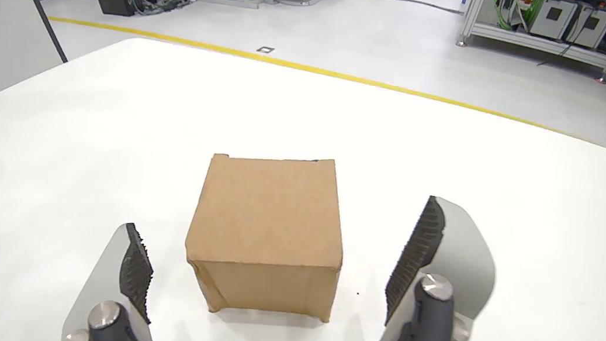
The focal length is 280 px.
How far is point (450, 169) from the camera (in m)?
0.309
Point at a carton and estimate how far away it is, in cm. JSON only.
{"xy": [265, 233], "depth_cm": 15.7}
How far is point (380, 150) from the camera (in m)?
0.333
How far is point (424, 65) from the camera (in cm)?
207.0
